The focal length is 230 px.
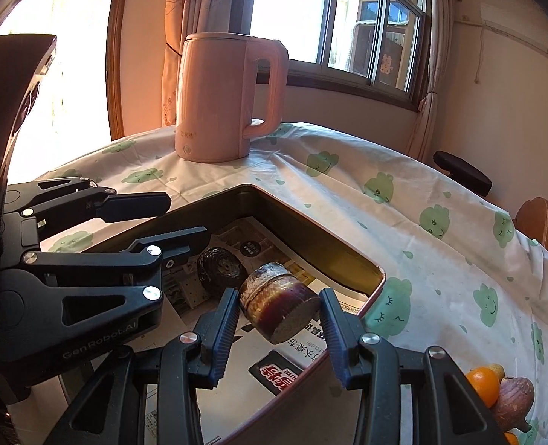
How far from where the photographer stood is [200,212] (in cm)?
19.3

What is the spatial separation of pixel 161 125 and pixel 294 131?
0.785m

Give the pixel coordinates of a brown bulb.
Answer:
(512,398)

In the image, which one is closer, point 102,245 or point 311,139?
point 102,245

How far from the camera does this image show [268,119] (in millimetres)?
333

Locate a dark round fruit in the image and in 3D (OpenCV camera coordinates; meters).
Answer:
(220, 266), at (-0.038, 0.031, 0.157)

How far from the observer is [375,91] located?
54.07 inches

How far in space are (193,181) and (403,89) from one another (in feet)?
7.268

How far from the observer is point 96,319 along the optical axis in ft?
0.178

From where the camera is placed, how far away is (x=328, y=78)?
3.906ft

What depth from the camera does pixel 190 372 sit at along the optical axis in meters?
0.060

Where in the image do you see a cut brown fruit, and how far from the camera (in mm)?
[278,306], 95 mm

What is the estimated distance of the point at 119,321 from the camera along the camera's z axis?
6.0 centimetres

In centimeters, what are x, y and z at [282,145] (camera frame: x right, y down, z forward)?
(1.5, -13.3, 38.4)

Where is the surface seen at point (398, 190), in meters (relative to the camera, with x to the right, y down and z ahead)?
(0.174, -0.046, 0.289)

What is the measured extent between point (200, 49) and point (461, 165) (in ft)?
6.658

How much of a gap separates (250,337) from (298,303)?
0.068 m

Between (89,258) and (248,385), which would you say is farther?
(248,385)

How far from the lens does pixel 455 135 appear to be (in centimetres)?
165.3

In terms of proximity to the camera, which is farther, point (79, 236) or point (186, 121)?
point (186, 121)
